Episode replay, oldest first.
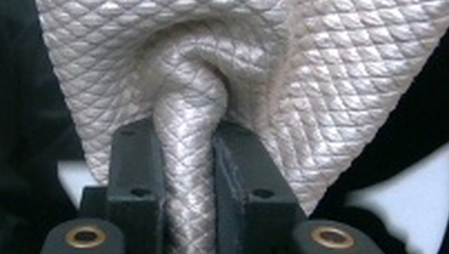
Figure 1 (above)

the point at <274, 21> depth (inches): 3
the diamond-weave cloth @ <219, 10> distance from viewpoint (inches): 3
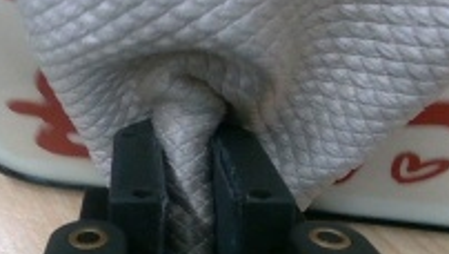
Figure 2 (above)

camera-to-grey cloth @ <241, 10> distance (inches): 3
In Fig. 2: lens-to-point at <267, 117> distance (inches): 4
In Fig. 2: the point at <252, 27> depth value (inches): 3
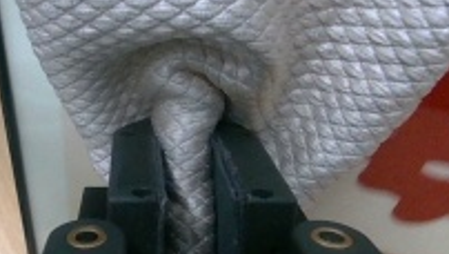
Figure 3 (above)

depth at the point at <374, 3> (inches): 4
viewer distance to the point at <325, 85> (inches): 4
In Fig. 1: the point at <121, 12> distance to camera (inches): 3
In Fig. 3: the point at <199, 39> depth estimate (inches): 3
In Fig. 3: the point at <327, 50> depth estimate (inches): 4
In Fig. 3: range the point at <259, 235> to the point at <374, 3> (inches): 2
